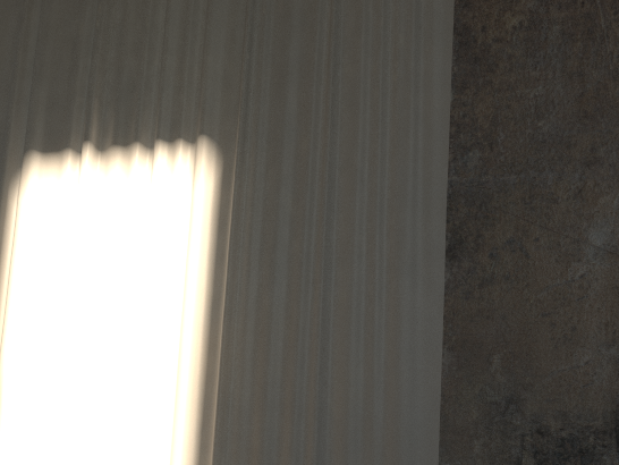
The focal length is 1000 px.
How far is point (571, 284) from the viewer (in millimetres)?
7010

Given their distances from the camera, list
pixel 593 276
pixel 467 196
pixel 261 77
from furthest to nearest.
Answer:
1. pixel 261 77
2. pixel 467 196
3. pixel 593 276

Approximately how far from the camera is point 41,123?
28.1ft

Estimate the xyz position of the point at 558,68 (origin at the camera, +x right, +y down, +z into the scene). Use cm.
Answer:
(176, -114, 757)

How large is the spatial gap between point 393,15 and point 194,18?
1.66 m

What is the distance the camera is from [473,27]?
7872 millimetres

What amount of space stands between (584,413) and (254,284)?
2.52 metres

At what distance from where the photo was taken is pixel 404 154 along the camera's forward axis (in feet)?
24.6

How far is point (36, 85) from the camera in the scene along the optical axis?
866 cm

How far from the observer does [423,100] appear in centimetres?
764

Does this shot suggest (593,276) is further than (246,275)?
No

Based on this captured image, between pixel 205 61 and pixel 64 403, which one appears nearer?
pixel 64 403

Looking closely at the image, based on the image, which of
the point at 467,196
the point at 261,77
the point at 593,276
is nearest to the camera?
the point at 593,276

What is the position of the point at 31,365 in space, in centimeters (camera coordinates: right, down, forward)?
(-225, 106, 785)

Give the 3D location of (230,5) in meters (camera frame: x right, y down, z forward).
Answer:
(-0.65, -1.82, 8.41)

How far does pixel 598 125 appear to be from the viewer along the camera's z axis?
289 inches

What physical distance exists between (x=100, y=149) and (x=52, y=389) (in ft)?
6.72

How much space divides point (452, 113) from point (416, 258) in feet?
3.86

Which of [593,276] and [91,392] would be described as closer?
[593,276]

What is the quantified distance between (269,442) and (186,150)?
2500 mm

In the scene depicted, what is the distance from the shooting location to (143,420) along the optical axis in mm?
7402

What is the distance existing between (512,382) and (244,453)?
6.40 ft

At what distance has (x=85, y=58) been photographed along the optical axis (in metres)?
8.68
